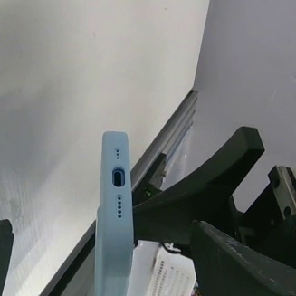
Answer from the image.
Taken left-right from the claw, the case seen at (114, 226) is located 0.006m right.
